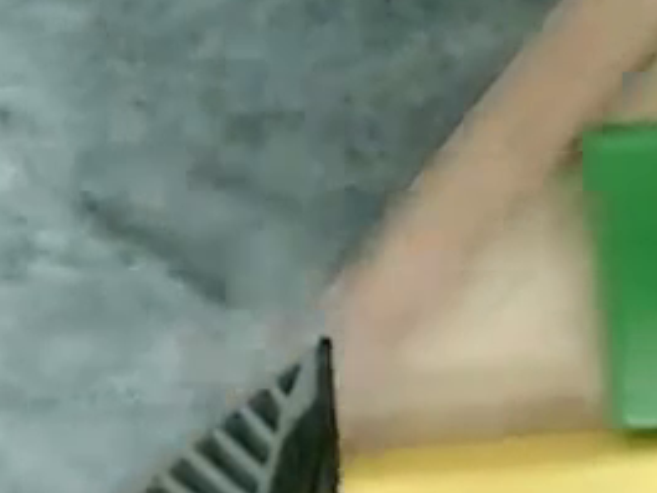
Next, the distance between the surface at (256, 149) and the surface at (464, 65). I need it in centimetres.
2.2 centimetres
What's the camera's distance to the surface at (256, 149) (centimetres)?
11.3 centimetres
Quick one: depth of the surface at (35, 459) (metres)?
0.130 metres
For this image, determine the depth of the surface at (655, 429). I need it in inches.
5.0 inches
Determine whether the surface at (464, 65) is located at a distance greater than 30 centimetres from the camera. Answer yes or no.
no
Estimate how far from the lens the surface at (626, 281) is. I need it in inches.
4.7 inches
